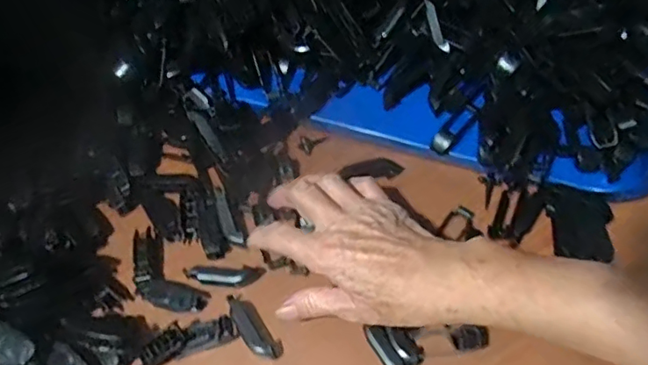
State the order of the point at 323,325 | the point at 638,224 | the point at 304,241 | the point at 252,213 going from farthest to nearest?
1. the point at 638,224
2. the point at 252,213
3. the point at 323,325
4. the point at 304,241

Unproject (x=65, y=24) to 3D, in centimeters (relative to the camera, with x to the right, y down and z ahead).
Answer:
(-21.3, -13.0, 46.7)

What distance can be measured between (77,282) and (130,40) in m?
0.209

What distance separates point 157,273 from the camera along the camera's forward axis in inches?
17.21

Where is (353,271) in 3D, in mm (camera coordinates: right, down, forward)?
(18, 55, 352)

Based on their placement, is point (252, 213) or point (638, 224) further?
point (638, 224)

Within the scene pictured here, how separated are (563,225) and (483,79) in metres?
0.134

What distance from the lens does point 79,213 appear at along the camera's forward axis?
1.524 ft

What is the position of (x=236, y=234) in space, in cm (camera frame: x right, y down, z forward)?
(-6.8, 4.1, 44.3)

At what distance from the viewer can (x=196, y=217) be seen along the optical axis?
453mm

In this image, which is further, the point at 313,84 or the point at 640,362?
the point at 313,84

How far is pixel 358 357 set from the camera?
397 mm

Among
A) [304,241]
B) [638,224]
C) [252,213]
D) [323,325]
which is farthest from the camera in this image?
[638,224]

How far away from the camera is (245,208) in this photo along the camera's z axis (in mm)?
463

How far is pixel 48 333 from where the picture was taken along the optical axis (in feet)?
1.273

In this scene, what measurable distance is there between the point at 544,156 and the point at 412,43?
14.7 cm

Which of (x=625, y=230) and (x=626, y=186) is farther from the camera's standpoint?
(x=625, y=230)

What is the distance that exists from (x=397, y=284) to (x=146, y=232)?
219 millimetres

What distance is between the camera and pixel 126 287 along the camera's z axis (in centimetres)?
44.5

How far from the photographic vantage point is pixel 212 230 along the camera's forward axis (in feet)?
1.469

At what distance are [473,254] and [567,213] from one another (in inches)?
5.54

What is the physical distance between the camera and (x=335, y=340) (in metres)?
0.405

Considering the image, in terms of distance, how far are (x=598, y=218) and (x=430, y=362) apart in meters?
0.168
